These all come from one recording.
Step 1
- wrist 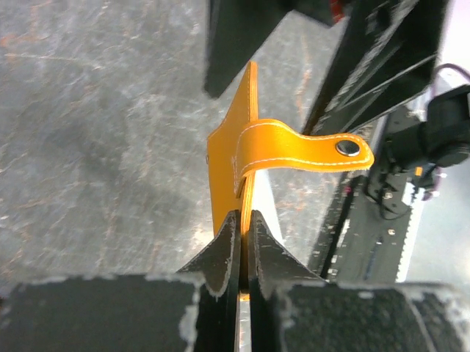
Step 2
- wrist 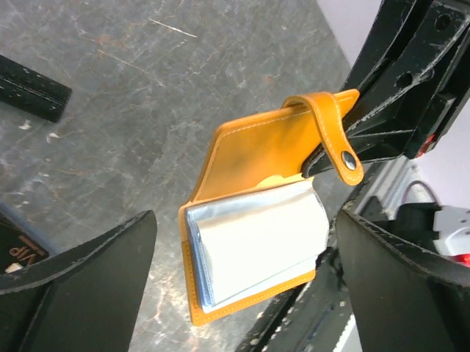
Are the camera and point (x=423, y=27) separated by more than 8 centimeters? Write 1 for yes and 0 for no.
1
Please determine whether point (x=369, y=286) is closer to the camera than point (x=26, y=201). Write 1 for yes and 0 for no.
1
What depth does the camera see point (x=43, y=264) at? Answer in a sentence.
Point (x=43, y=264) lies at roughly 8.7 centimeters from the camera.
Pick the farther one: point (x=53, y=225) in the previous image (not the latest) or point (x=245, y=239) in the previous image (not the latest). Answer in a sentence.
Between point (x=53, y=225) in the previous image (not the latest) and point (x=245, y=239) in the previous image (not the latest), the object deeper in the scene is point (x=53, y=225) in the previous image (not the latest).
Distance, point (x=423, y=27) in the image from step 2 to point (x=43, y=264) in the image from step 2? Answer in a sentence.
As the crow flies, point (x=423, y=27) in the image from step 2 to point (x=43, y=264) in the image from step 2 is 20.6 centimeters.
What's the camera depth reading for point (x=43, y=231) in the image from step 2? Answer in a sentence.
The camera is separated from point (x=43, y=231) in the image from step 2 by 31.2 centimeters.
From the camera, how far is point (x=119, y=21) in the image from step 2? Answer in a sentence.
Looking through the camera, point (x=119, y=21) in the image from step 2 is about 39.8 centimeters away.
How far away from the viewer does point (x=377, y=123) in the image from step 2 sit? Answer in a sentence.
The depth of point (x=377, y=123) in the image from step 2 is 20.8 centimeters.
